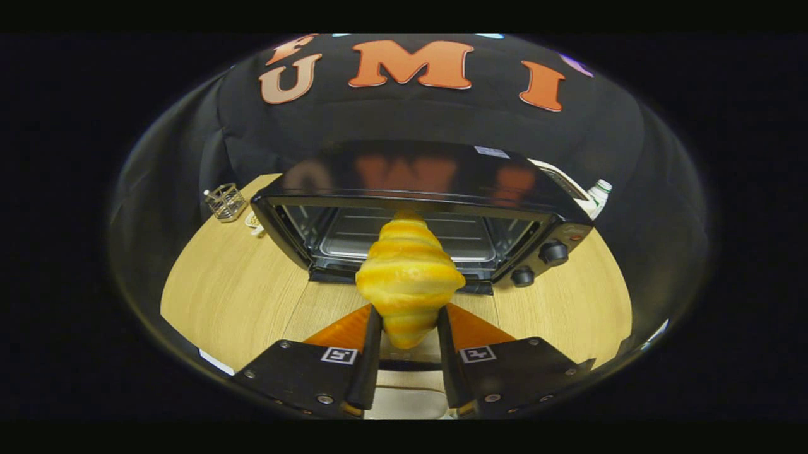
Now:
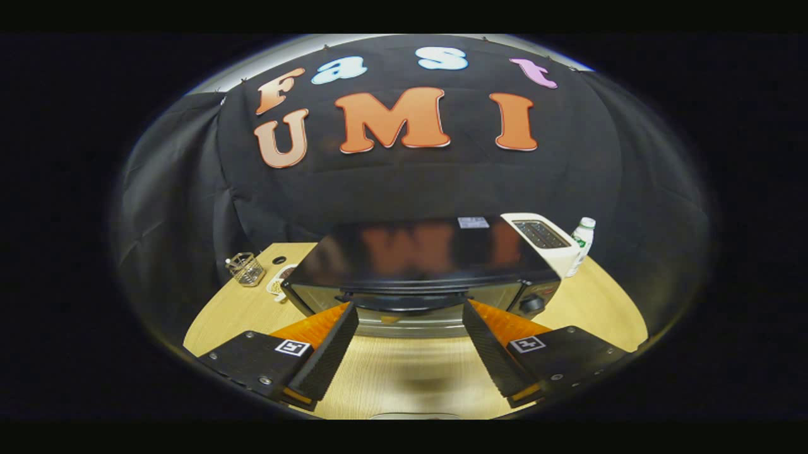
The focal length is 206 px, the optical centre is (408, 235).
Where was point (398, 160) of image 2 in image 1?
[410, 96]
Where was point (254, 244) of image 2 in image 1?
[241, 178]
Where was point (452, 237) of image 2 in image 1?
[470, 170]
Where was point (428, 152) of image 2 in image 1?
[445, 93]
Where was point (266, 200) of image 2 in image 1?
[260, 134]
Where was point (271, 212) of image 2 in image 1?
[263, 146]
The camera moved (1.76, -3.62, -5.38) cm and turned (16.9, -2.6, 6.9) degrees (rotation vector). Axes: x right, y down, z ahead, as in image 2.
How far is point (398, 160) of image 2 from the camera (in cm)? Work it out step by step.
Match in image 1: (410, 96)
Lens distortion: too large to triangulate
Estimated depth ≈ 71.4 cm
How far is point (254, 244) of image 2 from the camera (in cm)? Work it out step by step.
Match in image 1: (241, 178)
Lens distortion: too large to triangulate
Estimated depth ≈ 98.6 cm
